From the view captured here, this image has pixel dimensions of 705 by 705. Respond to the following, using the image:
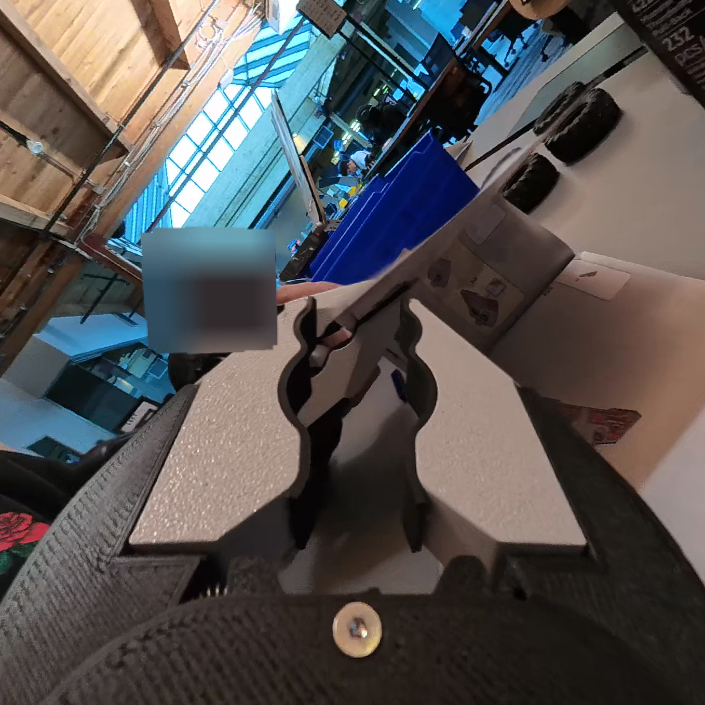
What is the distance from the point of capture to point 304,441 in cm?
8.0

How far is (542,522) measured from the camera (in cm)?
6.6

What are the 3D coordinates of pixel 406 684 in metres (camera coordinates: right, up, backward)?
(0.006, -0.036, -0.047)

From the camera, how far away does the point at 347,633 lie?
0.053 meters

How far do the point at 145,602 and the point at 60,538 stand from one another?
1.9 centimetres

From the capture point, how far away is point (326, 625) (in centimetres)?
5.1

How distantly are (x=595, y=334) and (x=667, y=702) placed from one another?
0.188 m

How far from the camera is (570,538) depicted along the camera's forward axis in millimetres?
64

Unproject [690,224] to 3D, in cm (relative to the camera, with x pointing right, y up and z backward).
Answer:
(16.2, 6.2, -19.5)

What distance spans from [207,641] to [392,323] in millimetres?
161

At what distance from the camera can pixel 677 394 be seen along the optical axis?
152 millimetres

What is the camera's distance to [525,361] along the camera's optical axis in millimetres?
239

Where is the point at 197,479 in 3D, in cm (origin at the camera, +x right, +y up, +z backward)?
(-2.6, -2.2, -7.3)

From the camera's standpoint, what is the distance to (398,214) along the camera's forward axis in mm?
484

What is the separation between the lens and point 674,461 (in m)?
0.139
